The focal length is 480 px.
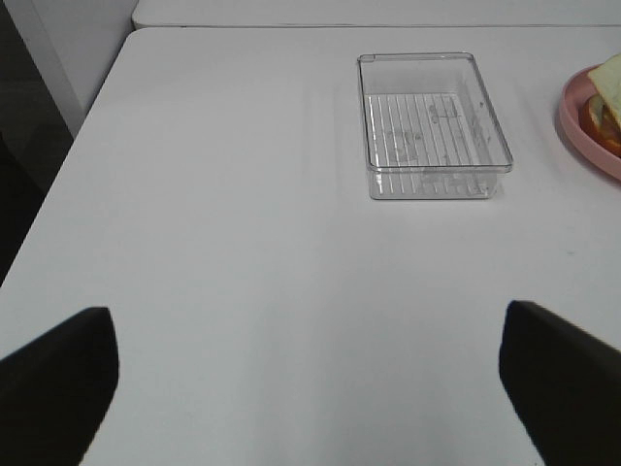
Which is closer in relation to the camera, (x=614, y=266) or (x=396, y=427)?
(x=396, y=427)

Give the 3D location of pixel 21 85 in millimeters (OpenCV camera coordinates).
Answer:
(-1127, -494, 1901)

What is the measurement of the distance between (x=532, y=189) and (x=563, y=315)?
141mm

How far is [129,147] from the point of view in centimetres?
53.1

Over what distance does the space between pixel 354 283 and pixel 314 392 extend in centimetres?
9.9

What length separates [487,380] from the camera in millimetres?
358

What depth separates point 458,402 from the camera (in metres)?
0.347

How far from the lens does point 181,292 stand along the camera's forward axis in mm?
409

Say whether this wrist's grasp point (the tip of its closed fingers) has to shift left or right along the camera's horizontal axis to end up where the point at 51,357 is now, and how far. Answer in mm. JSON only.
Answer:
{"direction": "left", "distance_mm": 49}

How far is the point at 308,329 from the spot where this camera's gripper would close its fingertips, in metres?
0.272

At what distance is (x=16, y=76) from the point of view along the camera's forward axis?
1868 mm

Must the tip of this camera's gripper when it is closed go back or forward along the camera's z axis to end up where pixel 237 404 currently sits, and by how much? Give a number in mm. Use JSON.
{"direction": "forward", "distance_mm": 227}

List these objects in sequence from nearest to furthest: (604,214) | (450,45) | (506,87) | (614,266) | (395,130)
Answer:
1. (614,266)
2. (604,214)
3. (395,130)
4. (506,87)
5. (450,45)

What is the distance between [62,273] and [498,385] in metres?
0.369

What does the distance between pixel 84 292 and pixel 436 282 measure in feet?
0.986

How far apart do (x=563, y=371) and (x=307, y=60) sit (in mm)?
591

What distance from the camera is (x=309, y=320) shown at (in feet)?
1.280

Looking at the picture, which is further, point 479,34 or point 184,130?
point 479,34

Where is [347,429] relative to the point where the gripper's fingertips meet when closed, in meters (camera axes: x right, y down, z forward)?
(0.027, 0.120, 0.215)

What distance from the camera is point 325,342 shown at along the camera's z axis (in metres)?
0.378

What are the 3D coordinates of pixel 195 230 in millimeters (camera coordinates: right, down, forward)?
(-107, 18, 453)

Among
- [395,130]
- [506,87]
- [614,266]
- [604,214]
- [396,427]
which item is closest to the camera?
[396,427]

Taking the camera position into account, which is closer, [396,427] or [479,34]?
[396,427]

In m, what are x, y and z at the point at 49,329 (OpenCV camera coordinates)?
(-0.209, 0.095, 0.389)

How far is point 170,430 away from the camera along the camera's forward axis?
33.7 cm

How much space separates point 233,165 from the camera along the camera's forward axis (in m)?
0.509

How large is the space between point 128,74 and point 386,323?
461 mm
